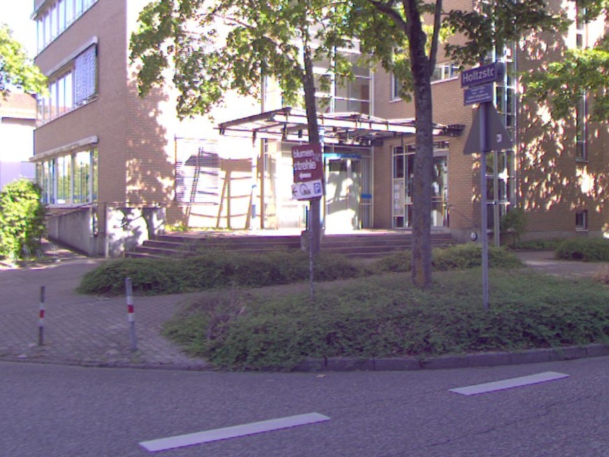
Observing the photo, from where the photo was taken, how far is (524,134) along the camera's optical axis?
81.7ft

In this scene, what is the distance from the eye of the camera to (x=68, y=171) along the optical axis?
30.1 metres

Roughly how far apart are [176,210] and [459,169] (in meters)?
10.1

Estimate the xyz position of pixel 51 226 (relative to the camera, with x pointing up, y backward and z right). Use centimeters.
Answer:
(9, -2572, -946)

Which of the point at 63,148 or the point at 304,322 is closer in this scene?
the point at 304,322

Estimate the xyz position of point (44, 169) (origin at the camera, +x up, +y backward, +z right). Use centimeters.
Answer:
(283, -3383, -1279)

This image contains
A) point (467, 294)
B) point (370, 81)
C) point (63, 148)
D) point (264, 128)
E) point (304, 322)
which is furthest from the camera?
point (63, 148)

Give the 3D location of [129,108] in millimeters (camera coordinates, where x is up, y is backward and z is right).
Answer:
(3979, -23571, -6034)

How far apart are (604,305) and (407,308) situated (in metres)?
2.58

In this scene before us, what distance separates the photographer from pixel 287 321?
786 centimetres

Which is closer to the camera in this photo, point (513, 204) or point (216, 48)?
point (216, 48)

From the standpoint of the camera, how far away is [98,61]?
2582cm

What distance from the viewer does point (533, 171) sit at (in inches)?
992

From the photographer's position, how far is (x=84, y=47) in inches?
1057

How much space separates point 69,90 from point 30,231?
10.5 metres

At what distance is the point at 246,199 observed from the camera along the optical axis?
2608cm

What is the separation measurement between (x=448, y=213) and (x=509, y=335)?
16.4 m

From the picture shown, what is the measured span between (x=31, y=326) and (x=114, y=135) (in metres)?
15.5

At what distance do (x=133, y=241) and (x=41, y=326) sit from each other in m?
11.1

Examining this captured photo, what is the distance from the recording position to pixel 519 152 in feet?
81.5

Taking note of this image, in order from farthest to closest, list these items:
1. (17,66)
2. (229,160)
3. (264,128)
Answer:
(229,160), (264,128), (17,66)

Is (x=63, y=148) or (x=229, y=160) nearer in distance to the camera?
(x=229, y=160)

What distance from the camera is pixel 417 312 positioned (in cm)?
820
